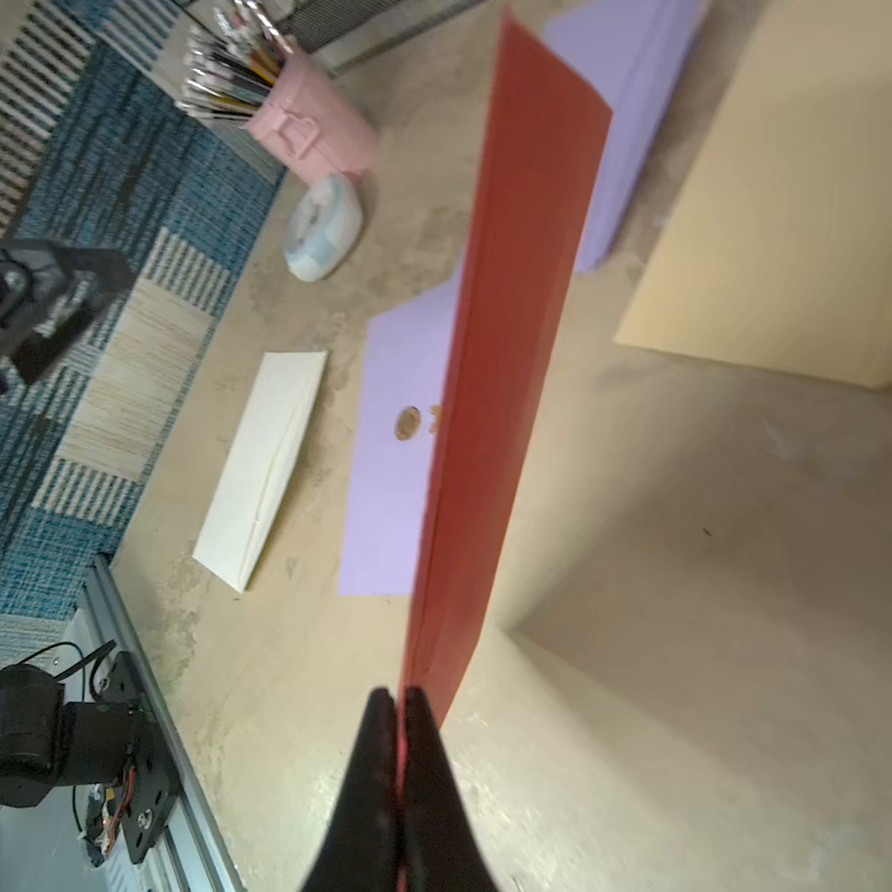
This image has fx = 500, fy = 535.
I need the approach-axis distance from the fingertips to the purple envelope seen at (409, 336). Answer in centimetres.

I'd say 33.1 centimetres.

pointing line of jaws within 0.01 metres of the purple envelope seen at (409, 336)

No

